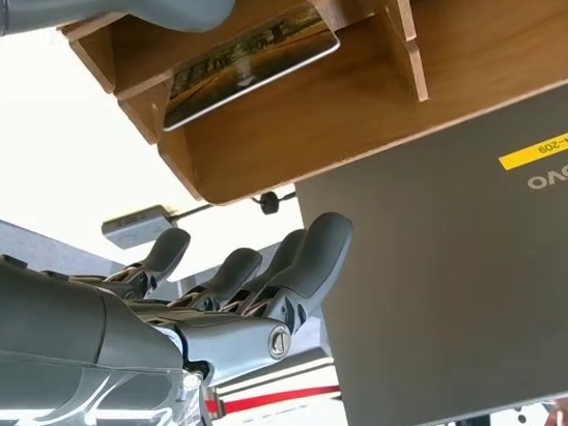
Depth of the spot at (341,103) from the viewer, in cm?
17.5 cm
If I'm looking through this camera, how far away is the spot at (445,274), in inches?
10.2 in
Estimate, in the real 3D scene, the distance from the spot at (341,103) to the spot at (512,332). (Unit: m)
0.145 m
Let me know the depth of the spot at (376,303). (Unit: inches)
10.3 in
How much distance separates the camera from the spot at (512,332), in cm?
22.9 cm
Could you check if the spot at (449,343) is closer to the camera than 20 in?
Yes
